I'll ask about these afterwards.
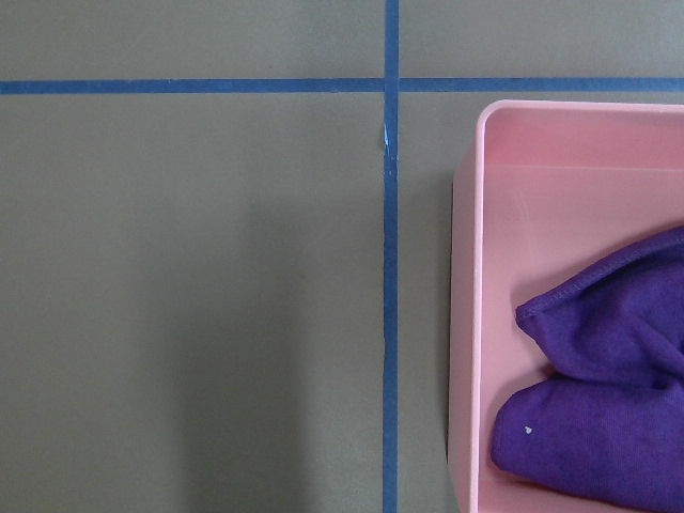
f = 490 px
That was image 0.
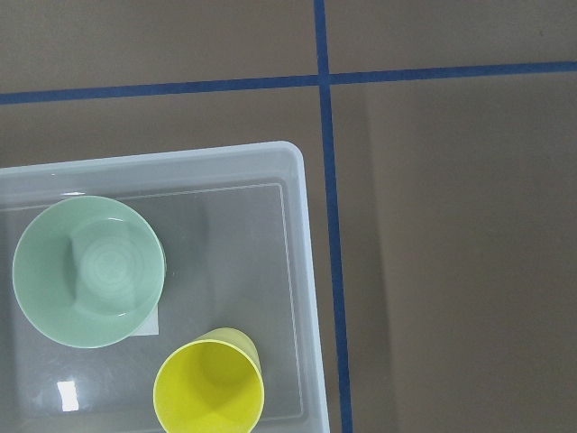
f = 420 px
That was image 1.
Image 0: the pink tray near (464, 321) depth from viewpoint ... 0.283 m
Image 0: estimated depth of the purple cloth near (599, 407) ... 0.309 m
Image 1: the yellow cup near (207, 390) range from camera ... 0.356 m
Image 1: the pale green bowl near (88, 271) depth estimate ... 0.375 m
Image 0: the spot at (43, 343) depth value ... 0.353 m
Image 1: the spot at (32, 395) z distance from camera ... 0.372 m
